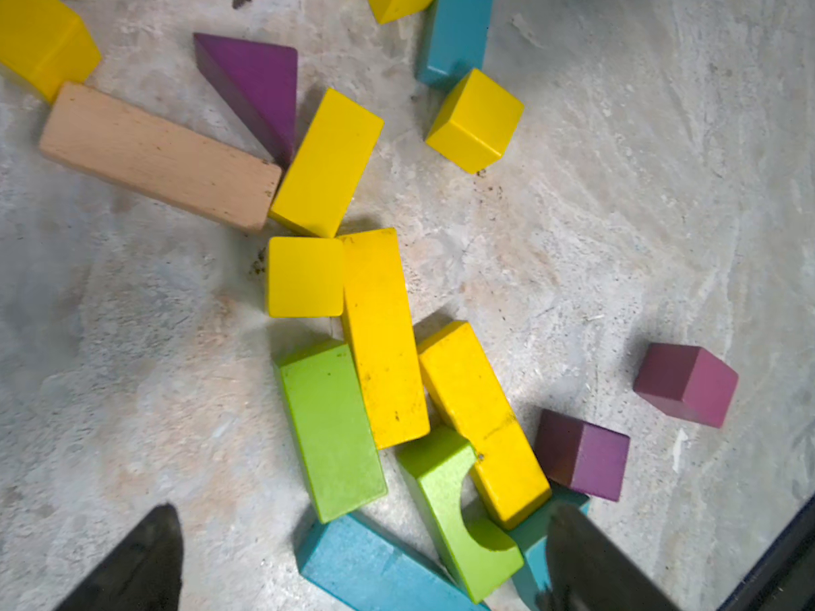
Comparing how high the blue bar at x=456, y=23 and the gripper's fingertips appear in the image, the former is higher.
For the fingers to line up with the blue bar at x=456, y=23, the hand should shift 4.6 cm right.
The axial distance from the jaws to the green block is 7.0 cm.
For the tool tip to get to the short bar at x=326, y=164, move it 1.6 cm left, 3.4 cm up and 13.6 cm forward.
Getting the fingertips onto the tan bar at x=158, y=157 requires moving 8.3 cm left, 4.1 cm up and 12.0 cm forward.
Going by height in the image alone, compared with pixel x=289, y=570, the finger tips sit higher.
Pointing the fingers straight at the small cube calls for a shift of 2.4 cm left and 0.2 cm up.
